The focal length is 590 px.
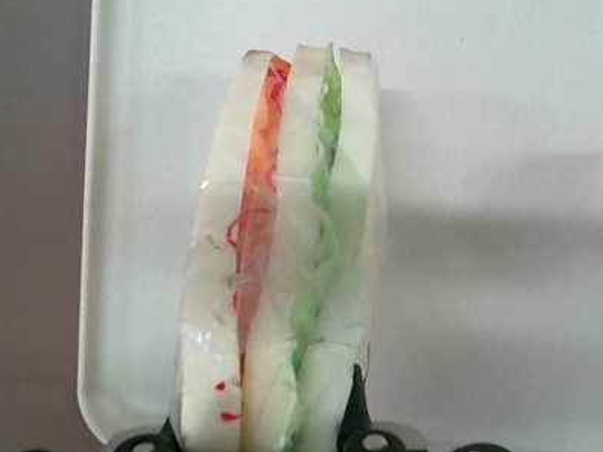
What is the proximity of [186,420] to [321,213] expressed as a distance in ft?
0.202

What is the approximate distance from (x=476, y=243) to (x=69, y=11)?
20.6 cm

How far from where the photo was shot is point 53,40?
255mm

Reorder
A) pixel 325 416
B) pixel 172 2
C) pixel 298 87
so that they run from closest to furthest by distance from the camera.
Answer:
pixel 325 416 → pixel 298 87 → pixel 172 2

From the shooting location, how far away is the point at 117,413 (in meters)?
0.286

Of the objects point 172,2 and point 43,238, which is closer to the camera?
point 172,2

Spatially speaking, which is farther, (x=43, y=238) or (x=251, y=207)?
(x=43, y=238)

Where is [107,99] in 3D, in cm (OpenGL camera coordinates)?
(-8.4, 5.5, -25.3)

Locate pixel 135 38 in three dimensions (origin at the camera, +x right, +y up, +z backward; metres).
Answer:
(-0.072, 0.081, -0.250)

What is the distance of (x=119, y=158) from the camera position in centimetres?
26.1

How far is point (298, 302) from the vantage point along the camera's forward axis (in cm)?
14.4

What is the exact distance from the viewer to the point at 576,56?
0.798 feet

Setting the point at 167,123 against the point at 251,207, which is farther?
the point at 167,123

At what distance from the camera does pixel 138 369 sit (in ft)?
0.933

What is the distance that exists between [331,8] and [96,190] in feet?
0.424

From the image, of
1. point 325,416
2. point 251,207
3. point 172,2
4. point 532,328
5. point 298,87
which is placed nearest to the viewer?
point 325,416

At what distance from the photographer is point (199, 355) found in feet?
0.450

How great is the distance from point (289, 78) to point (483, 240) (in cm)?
12.4

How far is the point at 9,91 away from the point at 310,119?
16.0 centimetres

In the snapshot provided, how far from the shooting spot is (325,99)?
0.183m

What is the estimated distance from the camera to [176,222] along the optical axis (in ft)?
0.877

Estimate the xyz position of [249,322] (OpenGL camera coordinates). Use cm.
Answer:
(-1.2, -2.2, -14.1)

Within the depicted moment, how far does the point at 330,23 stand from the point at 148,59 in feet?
0.264
